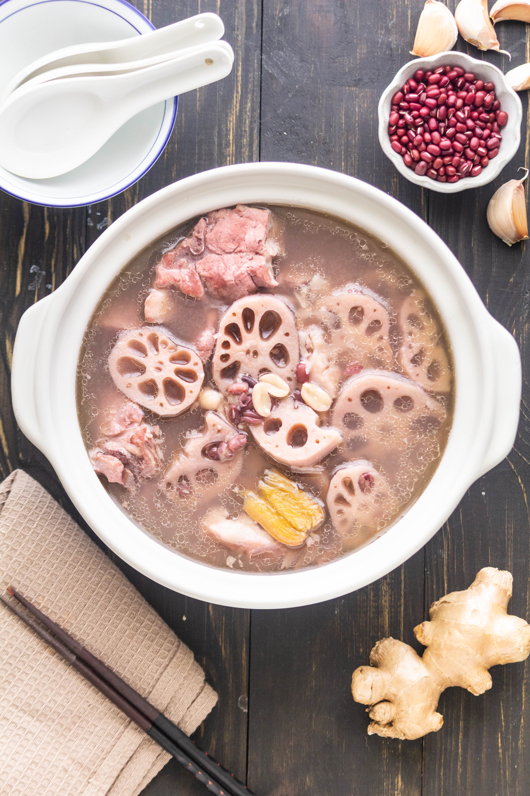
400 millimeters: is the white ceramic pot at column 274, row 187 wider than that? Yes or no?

no

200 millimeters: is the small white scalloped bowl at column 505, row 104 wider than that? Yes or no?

no

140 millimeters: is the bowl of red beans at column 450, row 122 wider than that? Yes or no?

no

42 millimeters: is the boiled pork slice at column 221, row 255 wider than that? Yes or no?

yes

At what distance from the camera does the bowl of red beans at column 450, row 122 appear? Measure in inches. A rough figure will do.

18 inches

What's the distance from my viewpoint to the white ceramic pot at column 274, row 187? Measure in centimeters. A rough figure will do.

44 centimeters

